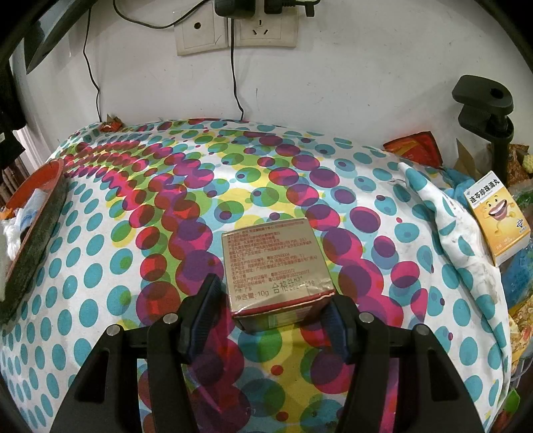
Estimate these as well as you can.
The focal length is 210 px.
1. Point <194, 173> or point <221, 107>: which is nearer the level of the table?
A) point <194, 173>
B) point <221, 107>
A
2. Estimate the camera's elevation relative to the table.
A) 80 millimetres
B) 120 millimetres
B
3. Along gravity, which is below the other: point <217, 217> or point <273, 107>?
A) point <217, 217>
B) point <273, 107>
A
